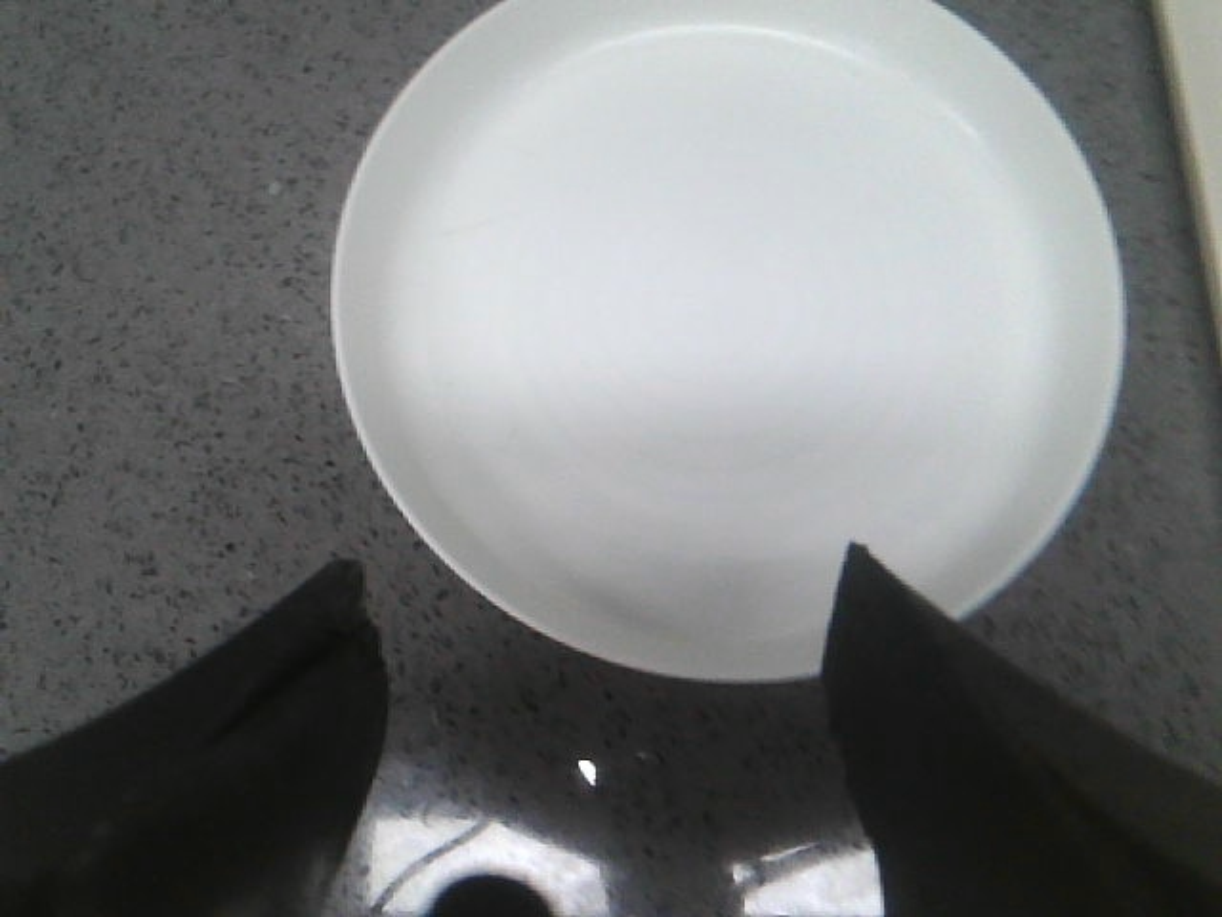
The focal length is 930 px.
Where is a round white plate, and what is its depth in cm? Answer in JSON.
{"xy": [718, 291], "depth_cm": 24.1}
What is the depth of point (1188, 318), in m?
0.23
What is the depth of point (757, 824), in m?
0.20
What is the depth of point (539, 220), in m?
0.25
